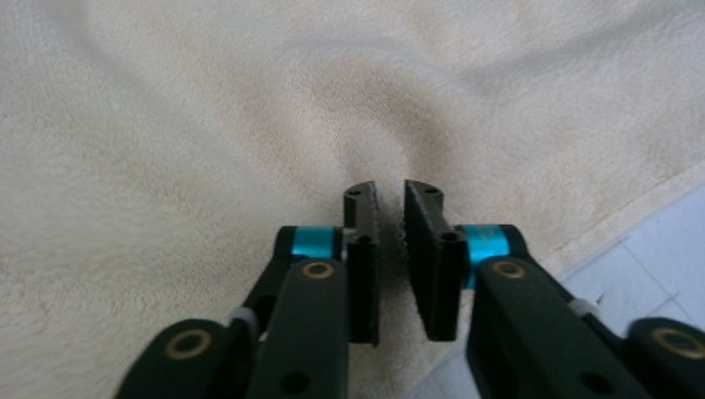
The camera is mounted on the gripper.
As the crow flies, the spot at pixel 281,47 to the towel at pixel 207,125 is 4.7 cm.
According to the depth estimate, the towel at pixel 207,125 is 12.9 cm from the camera.
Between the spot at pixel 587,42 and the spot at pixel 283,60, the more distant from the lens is the spot at pixel 587,42.
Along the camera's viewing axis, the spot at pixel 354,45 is 14.7 cm out.
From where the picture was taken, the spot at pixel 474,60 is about 15.9 cm away.
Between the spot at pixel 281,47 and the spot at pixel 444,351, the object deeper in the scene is the spot at pixel 281,47.
